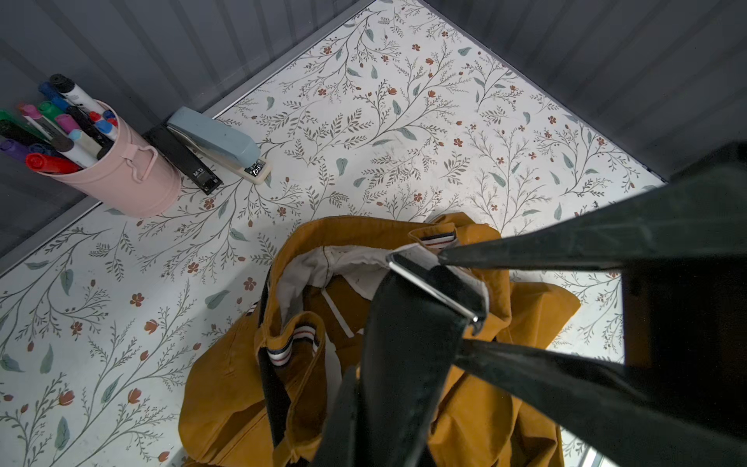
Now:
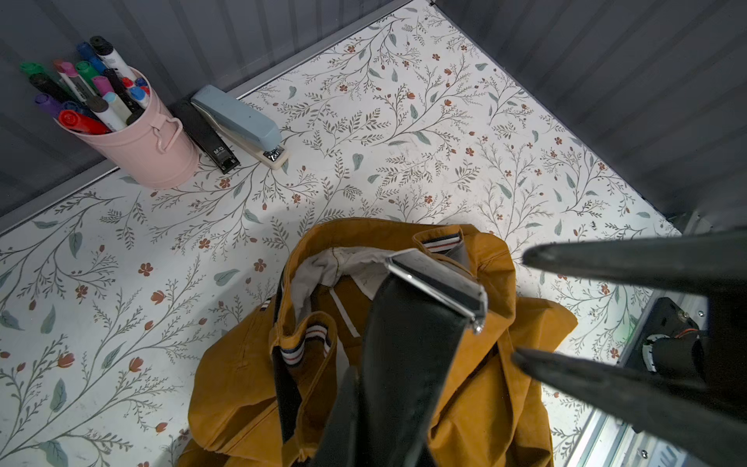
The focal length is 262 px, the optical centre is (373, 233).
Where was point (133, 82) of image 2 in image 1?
[101, 115]
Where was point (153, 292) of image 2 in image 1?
[146, 321]
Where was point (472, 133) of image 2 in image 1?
[459, 123]
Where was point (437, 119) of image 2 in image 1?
[422, 112]
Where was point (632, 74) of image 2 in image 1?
[625, 40]
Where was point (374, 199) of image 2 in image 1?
[361, 204]
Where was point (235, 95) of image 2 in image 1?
[212, 113]
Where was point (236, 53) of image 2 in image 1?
[208, 70]
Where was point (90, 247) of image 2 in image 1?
[81, 283]
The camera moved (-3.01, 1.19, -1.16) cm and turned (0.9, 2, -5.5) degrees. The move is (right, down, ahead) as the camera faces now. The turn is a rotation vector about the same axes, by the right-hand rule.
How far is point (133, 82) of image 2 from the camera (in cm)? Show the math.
Same point in image 1: (101, 115)
Lens distortion: small, but non-square pixels can throw off triangulation
Depth ≈ 29.4 cm
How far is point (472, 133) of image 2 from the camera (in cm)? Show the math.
Same point in image 1: (459, 123)
Lens distortion: small
Corrected for the turn = (459, 123) rotated by (-0.9, -2, 5.5) degrees = (458, 137)
Shift in x = 458 − 472 = -14 px
Pixels from centre = 458 − 373 = 85 px
Depth = (focal length × move right − pixels from centre × move ahead) ÷ shift = (262 × (-3.01) − 85 × (-1.16)) ÷ (-14) = (-788.62 − (-98.6)) ÷ (-14) = -690.02 ÷ (-14) = 49.3 cm
